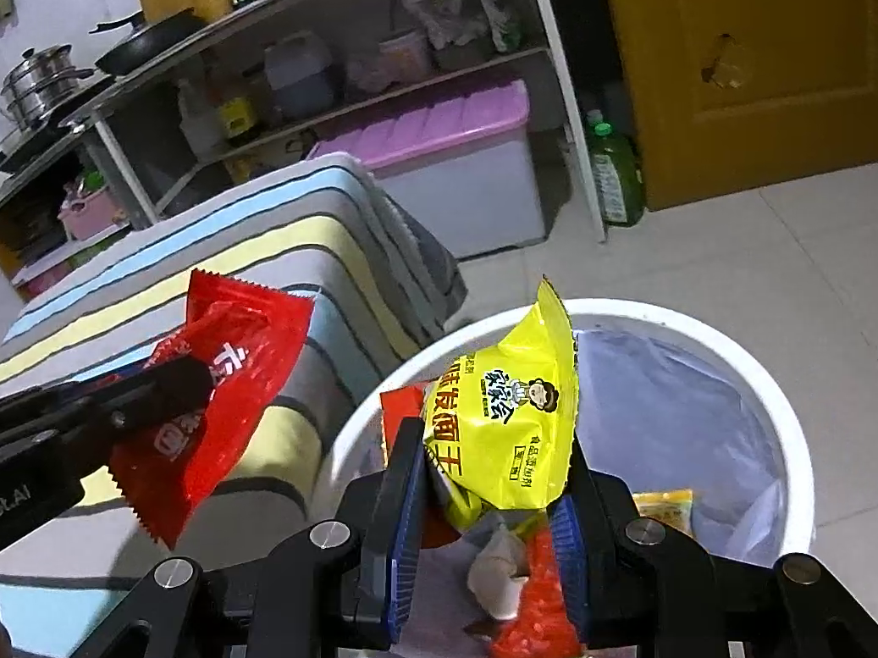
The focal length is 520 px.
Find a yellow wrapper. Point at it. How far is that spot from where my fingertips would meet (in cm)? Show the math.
Where the fingertips would meet: at (485, 448), depth ≈ 12.9 cm
Yellow wrapper: at (500, 417), depth ≈ 10.2 cm
Forward = object depth − fingertip depth = 10.2 − 12.9 = -2.7 cm
Right of the fingertips ≈ 0.3 cm
Down from the fingertips ≈ -1.4 cm
Distance = √(forward² + right² + down²) = √((-2.7)² + 0.3² + (-1.4)²) = 3.1 cm
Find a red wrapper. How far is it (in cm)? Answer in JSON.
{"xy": [246, 329], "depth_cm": 15.9}
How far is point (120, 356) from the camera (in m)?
0.35
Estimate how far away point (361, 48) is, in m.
1.24
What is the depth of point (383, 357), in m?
0.40
